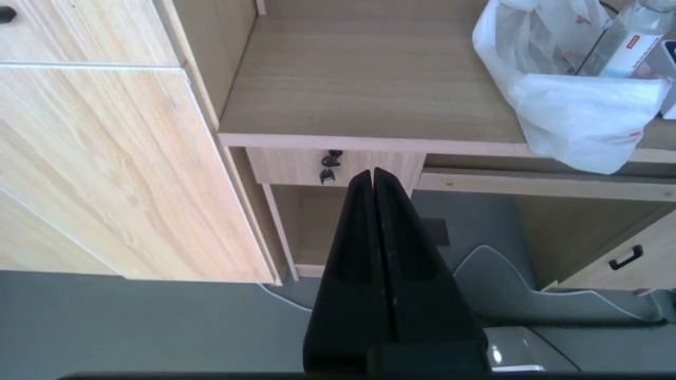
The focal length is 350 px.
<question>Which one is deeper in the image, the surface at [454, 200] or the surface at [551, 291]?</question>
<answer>surface at [454, 200]</answer>
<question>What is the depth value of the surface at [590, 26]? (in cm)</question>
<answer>52.7</answer>
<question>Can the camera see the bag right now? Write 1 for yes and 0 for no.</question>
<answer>1</answer>
